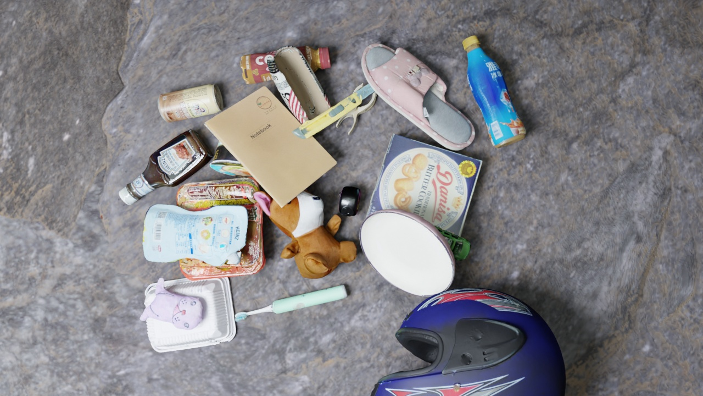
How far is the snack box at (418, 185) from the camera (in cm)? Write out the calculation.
Endpoints: (380, 174), (471, 201)
Actual size ≈ 18.2 cm
Size in the image = √((471 - 380)² + (201 - 174)²) = 95 px
Focal length ≈ 500 px
Distance = focal length × actual size / size in the image = 500 × 18.2 / 95 = 95.8 cm
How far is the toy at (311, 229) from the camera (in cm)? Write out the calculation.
Endpoints: (263, 191), (312, 279)
Actual size ≈ 18.7 cm
Size in the image = √((312 - 263)² + (279 - 191)²) = 101 px
Distance = focal length × actual size / size in the image = 500 × 18.7 / 101 = 92.6 cm
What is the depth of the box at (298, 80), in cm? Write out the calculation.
Endpoints: (278, 49), (314, 117)
Actual size ≈ 14.8 cm
Size in the image = √((314 - 278)² + (117 - 49)²) = 77 px
Distance = focal length × actual size / size in the image = 500 × 14.8 / 77 = 96.1 cm
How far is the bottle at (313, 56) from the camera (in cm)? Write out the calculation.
Endpoints: (241, 69), (329, 56)
Actual size ≈ 17.8 cm
Size in the image = √((329 - 241)² + (69 - 56)²) = 89 px
Distance = focal length × actual size / size in the image = 500 × 17.8 / 89 = 100.0 cm
